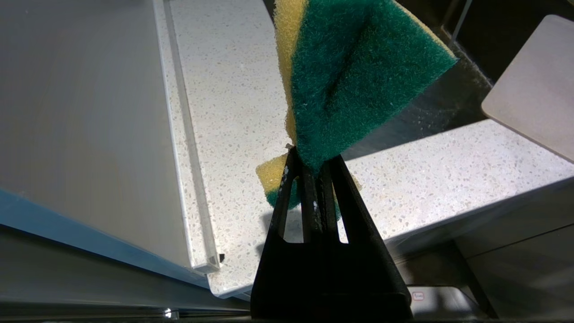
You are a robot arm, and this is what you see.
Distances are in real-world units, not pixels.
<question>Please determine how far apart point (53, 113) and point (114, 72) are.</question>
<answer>~9.6 cm</answer>
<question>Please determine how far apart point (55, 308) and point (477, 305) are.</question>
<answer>~106.4 cm</answer>
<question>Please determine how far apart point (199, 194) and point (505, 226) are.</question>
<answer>~86.9 cm</answer>
